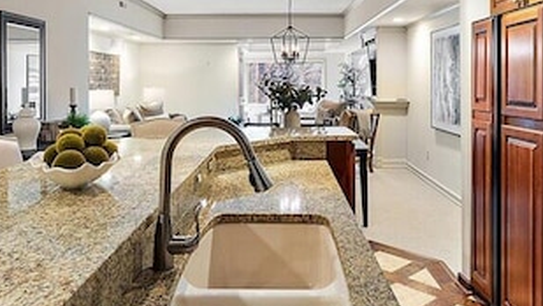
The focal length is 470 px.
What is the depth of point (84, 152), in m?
1.521
